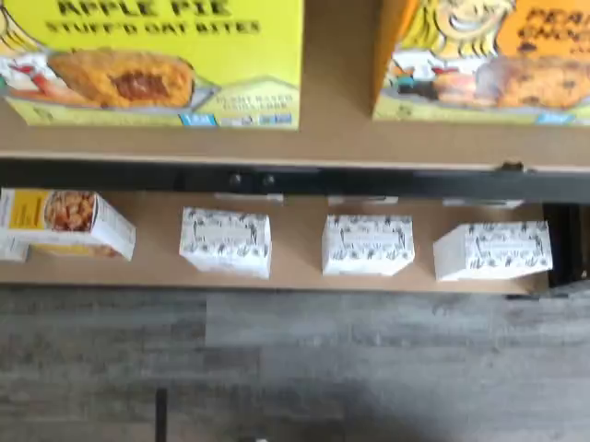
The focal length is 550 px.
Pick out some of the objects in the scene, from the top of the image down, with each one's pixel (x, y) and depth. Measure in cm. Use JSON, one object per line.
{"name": "yellow snack box", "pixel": [524, 62], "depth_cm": 25.2}
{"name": "yellow snack box", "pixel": [167, 63], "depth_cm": 25.3}
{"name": "yellow snack box", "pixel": [76, 223], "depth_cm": 76.4}
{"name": "white patterned box", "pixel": [213, 240], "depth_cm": 77.8}
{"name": "white patterned box", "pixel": [382, 245], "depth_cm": 78.0}
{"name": "white patterned box", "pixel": [485, 250], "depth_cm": 77.6}
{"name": "white yellow food box", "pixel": [11, 250], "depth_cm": 90.7}

